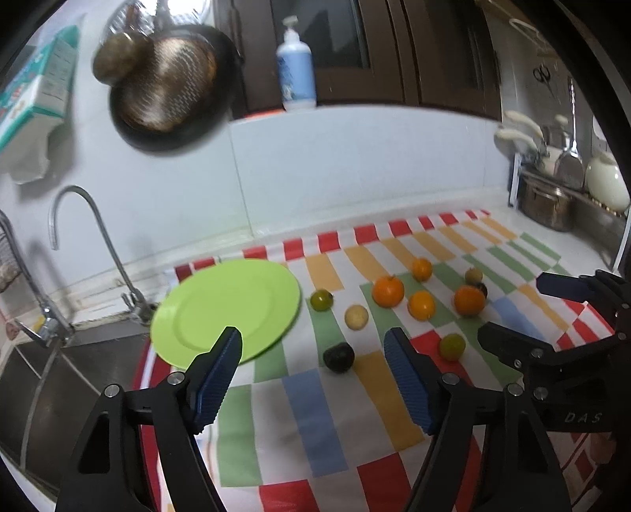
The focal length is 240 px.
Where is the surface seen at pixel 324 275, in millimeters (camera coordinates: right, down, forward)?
(18, 13, 366)

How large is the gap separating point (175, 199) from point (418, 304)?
0.40 meters

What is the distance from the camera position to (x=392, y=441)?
15.4cm

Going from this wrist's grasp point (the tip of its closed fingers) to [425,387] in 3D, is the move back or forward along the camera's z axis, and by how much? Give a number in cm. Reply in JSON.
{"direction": "back", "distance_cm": 6.2}

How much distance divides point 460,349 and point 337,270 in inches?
8.63

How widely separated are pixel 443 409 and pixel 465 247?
0.41m

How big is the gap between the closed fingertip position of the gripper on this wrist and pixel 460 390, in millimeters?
84

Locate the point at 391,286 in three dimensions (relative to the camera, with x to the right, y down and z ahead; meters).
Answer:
(0.094, 0.023, 0.278)

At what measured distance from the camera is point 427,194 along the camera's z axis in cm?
47.2

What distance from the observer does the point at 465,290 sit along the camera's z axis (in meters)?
0.25

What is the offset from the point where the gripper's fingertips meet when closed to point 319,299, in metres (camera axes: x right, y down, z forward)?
(0.009, 0.004, 0.160)

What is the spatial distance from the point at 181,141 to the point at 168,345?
0.30 metres

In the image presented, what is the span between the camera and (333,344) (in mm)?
255

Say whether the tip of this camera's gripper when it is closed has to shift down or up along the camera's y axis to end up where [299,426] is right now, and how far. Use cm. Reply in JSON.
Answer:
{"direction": "down", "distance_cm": 10.4}

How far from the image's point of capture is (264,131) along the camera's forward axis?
1.113 ft

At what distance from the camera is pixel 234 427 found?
0.18 meters

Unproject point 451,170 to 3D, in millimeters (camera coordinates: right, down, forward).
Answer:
(316, -221, 455)

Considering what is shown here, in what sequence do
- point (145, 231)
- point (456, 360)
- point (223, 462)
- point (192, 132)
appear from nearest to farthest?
point (223, 462), point (456, 360), point (192, 132), point (145, 231)

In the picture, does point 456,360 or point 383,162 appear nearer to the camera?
point 456,360

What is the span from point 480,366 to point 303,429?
0.19 metres

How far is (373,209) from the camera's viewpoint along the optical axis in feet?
1.48

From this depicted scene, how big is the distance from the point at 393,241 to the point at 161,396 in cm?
42.9

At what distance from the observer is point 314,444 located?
16.3cm

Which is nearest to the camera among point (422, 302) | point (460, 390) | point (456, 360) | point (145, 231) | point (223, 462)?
point (460, 390)

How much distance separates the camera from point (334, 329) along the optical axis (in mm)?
274

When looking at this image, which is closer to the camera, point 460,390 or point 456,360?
point 460,390

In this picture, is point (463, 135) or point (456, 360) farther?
point (463, 135)
